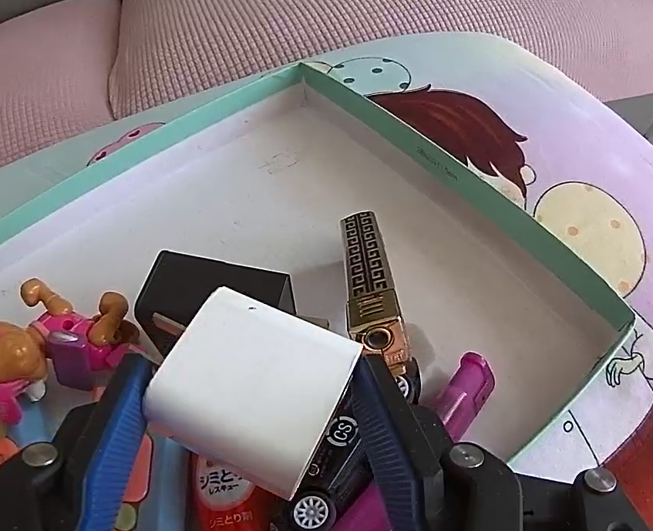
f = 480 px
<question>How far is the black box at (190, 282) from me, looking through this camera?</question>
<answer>Roughly 16.2 cm</answer>
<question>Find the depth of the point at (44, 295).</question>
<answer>Roughly 17.1 cm</answer>
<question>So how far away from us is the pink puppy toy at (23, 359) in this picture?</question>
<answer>Roughly 13.7 cm</answer>
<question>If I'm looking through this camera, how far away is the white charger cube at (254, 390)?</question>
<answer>Roughly 10.5 cm</answer>
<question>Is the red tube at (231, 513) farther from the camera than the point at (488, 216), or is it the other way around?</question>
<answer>The point at (488, 216)</answer>
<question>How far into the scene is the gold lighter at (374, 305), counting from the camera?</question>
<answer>Roughly 14.1 cm</answer>
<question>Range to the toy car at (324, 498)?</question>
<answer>Roughly 12.1 cm</answer>
